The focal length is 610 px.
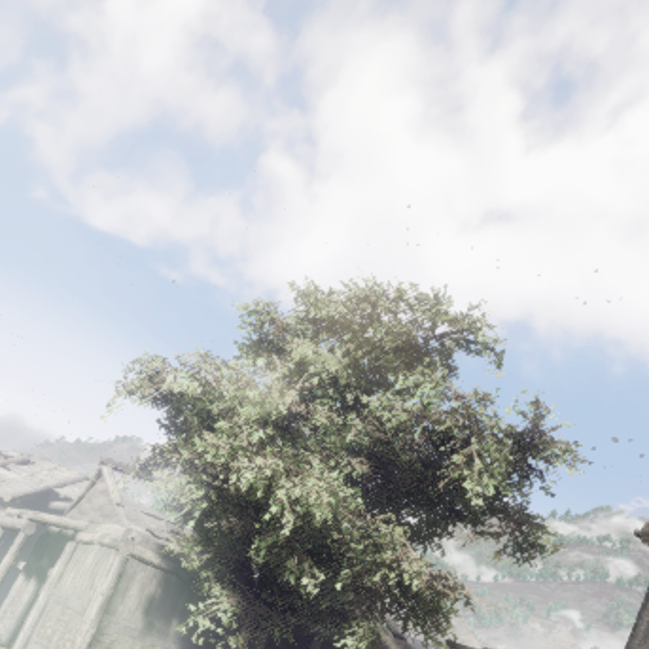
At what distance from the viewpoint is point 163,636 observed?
61.2 ft

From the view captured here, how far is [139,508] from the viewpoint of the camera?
69.9 ft

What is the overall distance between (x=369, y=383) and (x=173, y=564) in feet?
33.5

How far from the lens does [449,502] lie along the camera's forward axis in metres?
15.7

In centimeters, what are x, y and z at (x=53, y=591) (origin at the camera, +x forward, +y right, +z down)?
(2061, -1038, 1030)

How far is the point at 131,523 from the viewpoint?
1999 centimetres

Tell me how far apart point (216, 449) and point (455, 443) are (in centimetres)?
524

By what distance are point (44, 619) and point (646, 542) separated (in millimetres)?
19336

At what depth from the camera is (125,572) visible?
18576 millimetres

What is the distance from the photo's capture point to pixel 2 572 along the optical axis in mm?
19878

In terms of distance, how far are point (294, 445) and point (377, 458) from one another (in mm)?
2114

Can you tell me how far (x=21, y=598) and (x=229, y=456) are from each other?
58.5 feet

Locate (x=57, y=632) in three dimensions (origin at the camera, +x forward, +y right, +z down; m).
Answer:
(18.36, -9.21, 10.74)

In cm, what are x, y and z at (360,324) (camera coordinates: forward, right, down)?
(1698, 84, 16)

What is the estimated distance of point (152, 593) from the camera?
18940 mm

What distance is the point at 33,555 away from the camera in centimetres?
2457

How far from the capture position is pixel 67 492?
30370mm
